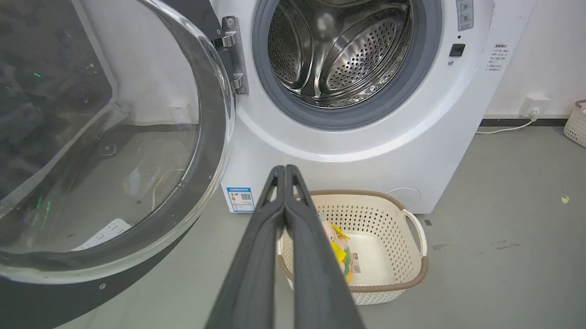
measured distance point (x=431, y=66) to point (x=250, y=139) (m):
0.397
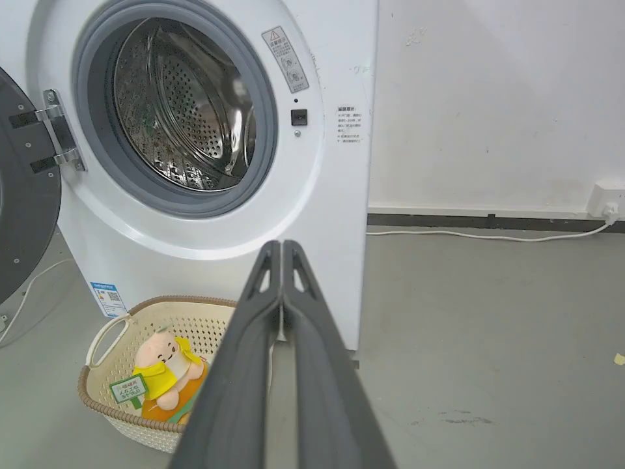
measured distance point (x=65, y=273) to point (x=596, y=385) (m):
1.357
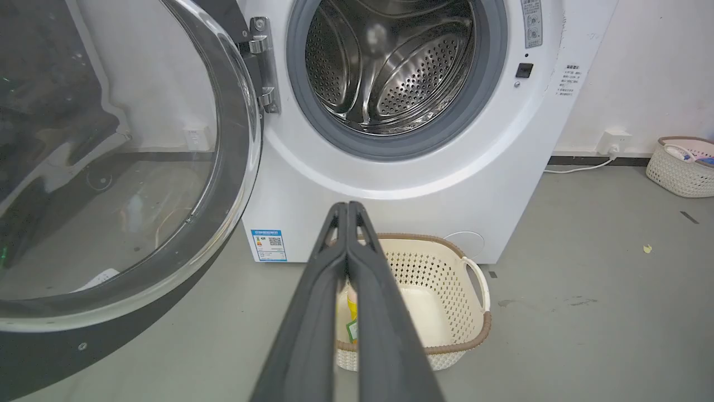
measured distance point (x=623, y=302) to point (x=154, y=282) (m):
0.926
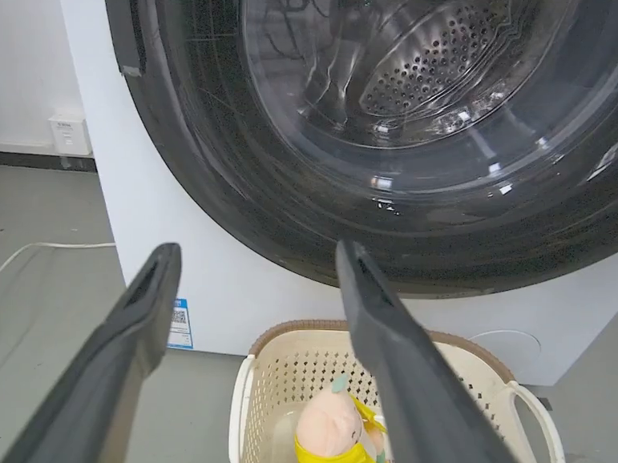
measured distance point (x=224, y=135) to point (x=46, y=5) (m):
0.781
